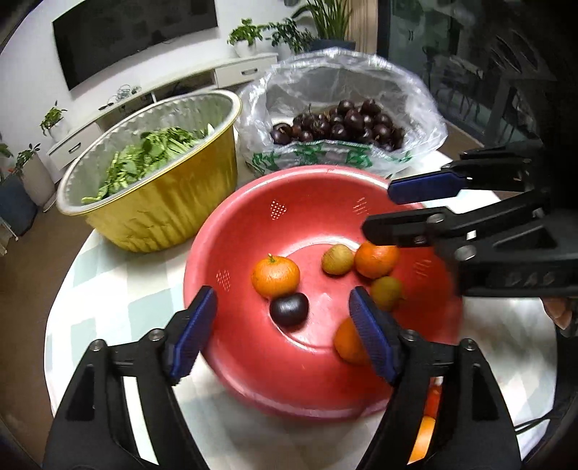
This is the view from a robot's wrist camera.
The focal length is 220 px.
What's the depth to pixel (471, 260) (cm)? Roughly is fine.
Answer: Roughly 5 centimeters.
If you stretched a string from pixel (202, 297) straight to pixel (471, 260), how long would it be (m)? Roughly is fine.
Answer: Roughly 0.11 meters.
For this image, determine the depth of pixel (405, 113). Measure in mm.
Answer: Roughly 226 millimeters.
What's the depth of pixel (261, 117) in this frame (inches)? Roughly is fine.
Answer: Roughly 9 inches.
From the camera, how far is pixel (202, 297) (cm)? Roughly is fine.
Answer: Roughly 10 centimeters.
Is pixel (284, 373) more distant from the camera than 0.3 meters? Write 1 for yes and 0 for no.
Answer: 0
